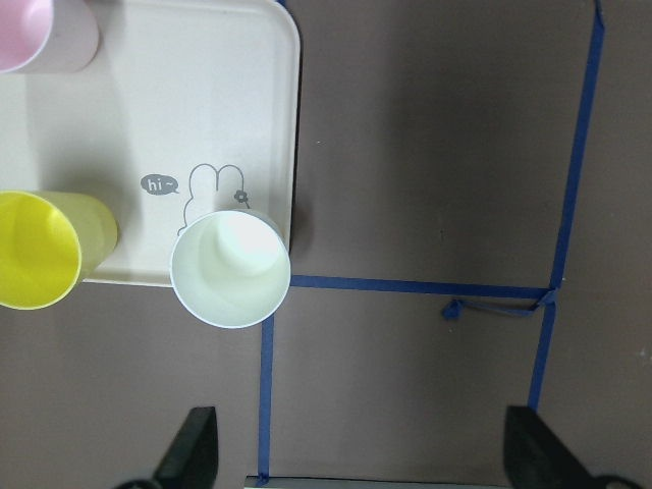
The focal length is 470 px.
The gap between the jaw tips and the IKEA cup at (229, 260) is about 24.7 centimetres.
